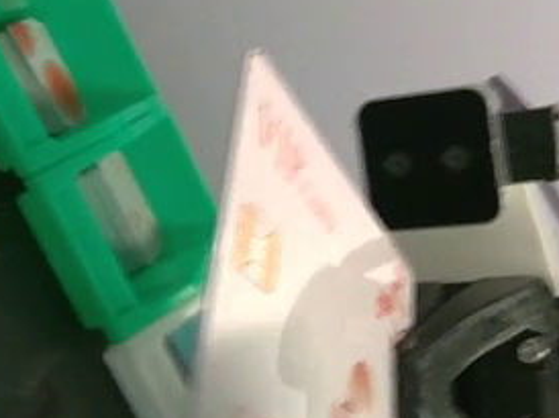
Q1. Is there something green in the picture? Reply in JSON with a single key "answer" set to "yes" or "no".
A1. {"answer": "yes"}

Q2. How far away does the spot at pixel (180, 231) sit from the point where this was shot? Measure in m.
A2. 0.667

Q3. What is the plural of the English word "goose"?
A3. Geese

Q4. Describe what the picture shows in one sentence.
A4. A pale, pointed piece with reddish and orange markings stands in front of a grey surface, with a green holder containing whitish pieces on the left and black parts on the right.

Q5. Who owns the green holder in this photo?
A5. The photo can't show that.

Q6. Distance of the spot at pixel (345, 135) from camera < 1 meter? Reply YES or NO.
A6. YES

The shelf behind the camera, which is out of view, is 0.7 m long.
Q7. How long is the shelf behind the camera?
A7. 0.7 m

